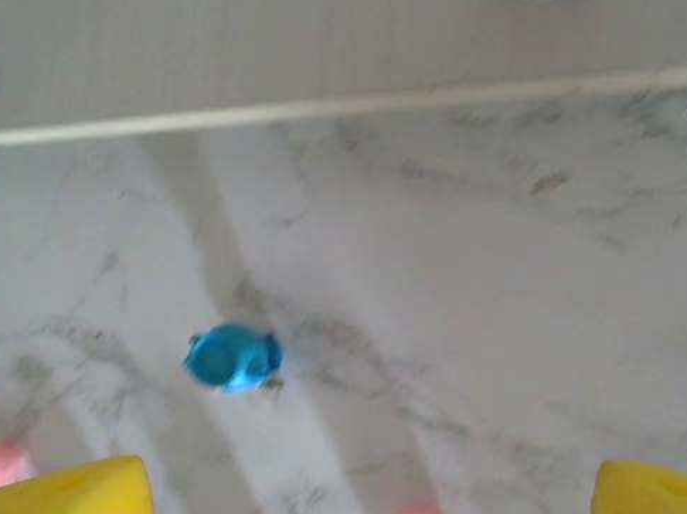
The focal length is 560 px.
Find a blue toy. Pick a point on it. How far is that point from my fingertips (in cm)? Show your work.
Where the fingertips would meet: at (371, 487), depth ≈ 9.3 cm
Blue toy: at (233, 357), depth ≈ 21.8 cm
Forward = object depth - fingertip depth = 21.8 - 9.3 = 12.5 cm
Right of the fingertips ≈ -5.3 cm
Down from the fingertips ≈ -0.3 cm
Straight-line distance = sqrt(forward^2 + right^2 + down^2) = sqrt(12.5^2 + (-5.3)^2 + (-0.3)^2) = 13.6 cm
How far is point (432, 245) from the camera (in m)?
0.237
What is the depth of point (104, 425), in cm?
29.1
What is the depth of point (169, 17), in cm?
21.0
